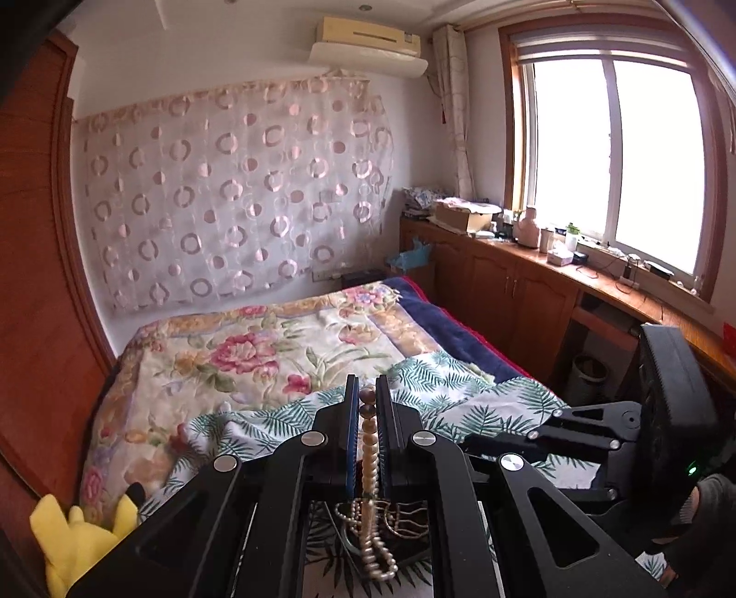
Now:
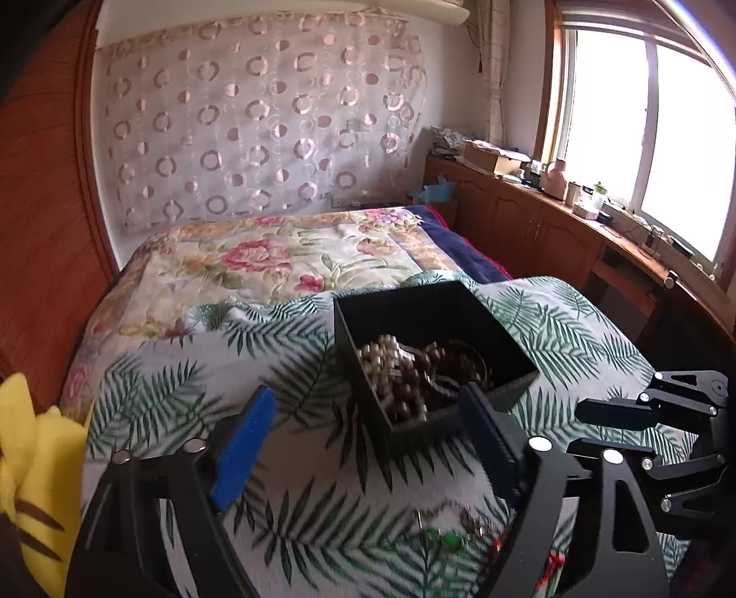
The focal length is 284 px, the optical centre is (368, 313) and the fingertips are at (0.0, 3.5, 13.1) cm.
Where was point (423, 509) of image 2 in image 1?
out of view
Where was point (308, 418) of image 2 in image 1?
[308, 555]
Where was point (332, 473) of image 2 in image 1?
[330, 591]
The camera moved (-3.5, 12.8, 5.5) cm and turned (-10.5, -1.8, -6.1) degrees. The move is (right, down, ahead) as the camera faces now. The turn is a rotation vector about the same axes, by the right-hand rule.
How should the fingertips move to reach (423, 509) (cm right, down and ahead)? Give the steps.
Same point in image 1: out of view, so can't triangulate
Estimated depth: about 15.5 cm
Right of the camera: about 3.8 cm
Down from the camera: about 13.2 cm
Offset = (right, down, depth) - fingertips = (3.8, 13.2, 15.5) - (0.0, 3.5, 13.1) = (3.8, 9.7, 2.4) cm
Between the fingers? no
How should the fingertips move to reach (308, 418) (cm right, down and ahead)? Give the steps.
Same point in image 1: (308, 555)
Lens distortion: too large to triangulate
Estimated depth: about 20.7 cm
Right of the camera: about -4.6 cm
Down from the camera: about 8.2 cm
Offset = (right, down, depth) - fingertips = (-4.6, 8.2, 20.7) - (0.0, 3.5, 13.1) = (-4.6, 4.7, 7.6) cm
Between the fingers? no
